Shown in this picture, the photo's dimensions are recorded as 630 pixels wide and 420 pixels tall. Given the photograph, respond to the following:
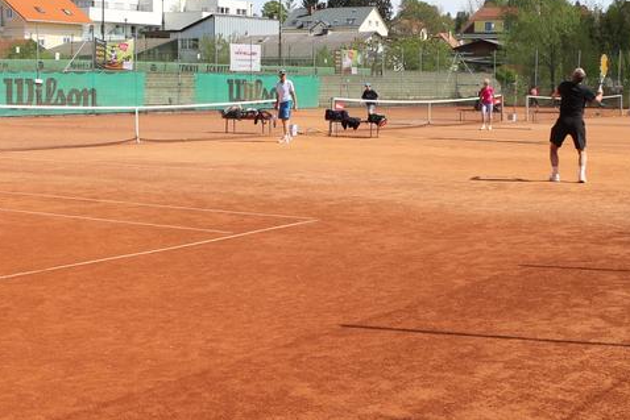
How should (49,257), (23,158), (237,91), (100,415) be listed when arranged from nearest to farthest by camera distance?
(100,415) → (49,257) → (23,158) → (237,91)

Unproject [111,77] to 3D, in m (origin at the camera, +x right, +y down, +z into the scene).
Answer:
(-9.20, -6.01, 48.23)

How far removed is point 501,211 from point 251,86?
129 feet

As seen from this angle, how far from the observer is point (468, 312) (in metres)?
8.09

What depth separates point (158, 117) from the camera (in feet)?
147

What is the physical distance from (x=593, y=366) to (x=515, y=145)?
22492 mm

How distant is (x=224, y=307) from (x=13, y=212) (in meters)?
6.42

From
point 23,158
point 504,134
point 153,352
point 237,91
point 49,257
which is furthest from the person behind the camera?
point 237,91

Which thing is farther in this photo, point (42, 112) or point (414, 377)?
point (42, 112)

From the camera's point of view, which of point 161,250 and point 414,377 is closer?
point 414,377

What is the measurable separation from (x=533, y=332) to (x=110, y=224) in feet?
21.9

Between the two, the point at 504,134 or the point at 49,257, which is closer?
the point at 49,257

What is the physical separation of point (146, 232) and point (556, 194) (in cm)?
679

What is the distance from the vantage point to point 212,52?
74.0 metres

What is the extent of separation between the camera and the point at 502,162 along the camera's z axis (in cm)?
2258

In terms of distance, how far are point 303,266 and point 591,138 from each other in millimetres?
24123

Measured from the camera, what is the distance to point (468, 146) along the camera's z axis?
2806 centimetres

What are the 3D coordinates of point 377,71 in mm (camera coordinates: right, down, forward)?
(3968, -8805, 68562)

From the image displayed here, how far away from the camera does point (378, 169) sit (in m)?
20.5

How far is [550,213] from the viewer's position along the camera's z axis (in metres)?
13.9

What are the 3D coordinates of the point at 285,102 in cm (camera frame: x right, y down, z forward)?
(-77, -280, 2788)

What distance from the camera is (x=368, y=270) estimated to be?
9.80 metres

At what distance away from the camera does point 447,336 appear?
24.1 ft
